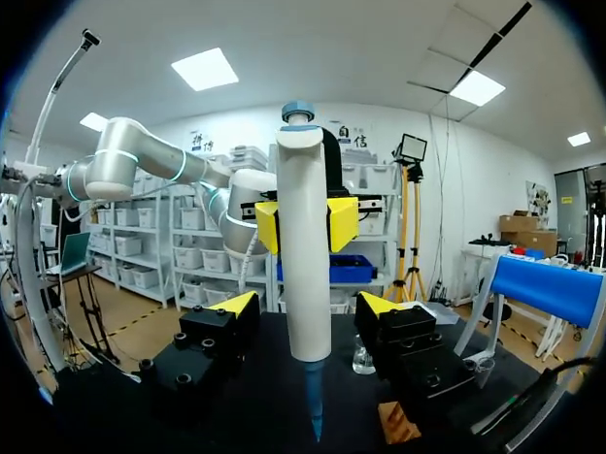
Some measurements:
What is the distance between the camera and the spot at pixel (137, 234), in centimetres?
about 250.2 centimetres
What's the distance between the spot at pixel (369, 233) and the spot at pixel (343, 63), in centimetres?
about 169.2 centimetres
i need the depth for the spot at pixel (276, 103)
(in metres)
about 2.343 metres
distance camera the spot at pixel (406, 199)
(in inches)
about 63.5 inches
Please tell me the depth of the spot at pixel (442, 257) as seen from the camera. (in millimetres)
about 2205 millimetres
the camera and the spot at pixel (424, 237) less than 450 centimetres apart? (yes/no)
yes
